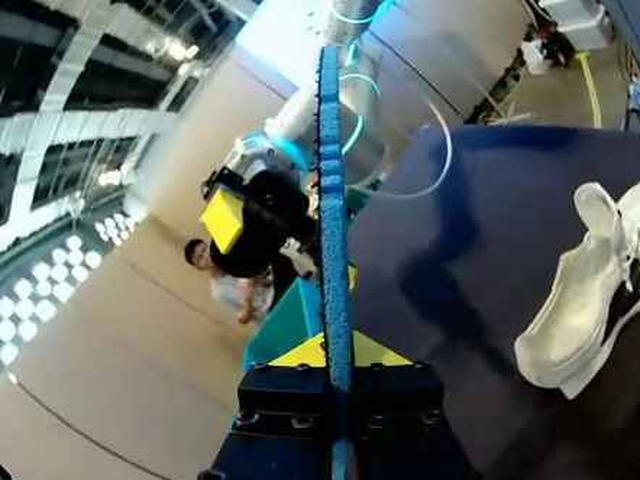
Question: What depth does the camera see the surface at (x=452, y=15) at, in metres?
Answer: The camera is 1.760 m from the surface at (x=452, y=15).

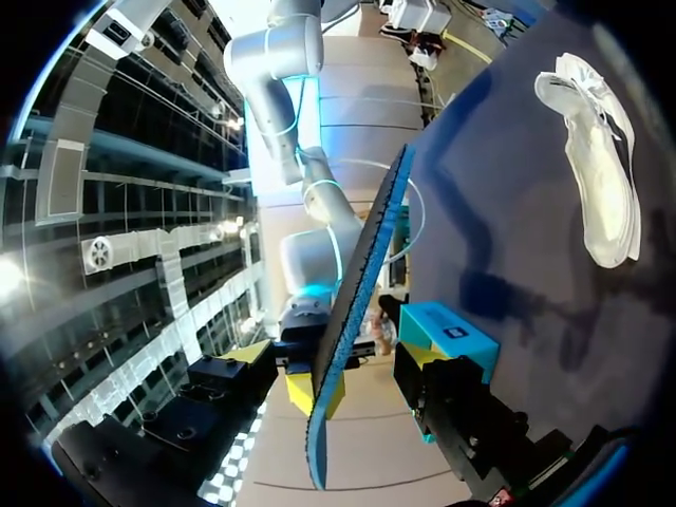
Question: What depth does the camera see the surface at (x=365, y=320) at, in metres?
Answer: The camera is 2.149 m from the surface at (x=365, y=320).

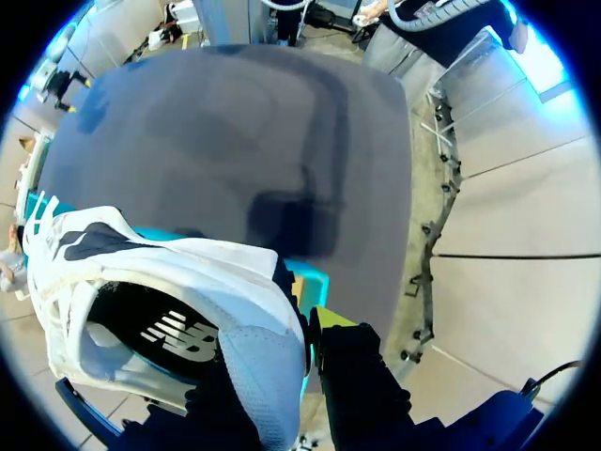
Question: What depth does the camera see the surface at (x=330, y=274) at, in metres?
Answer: The camera is 0.408 m from the surface at (x=330, y=274).

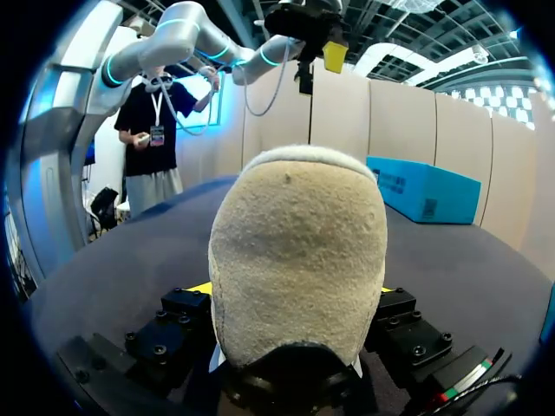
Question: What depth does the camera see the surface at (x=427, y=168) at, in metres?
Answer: The camera is 0.317 m from the surface at (x=427, y=168).

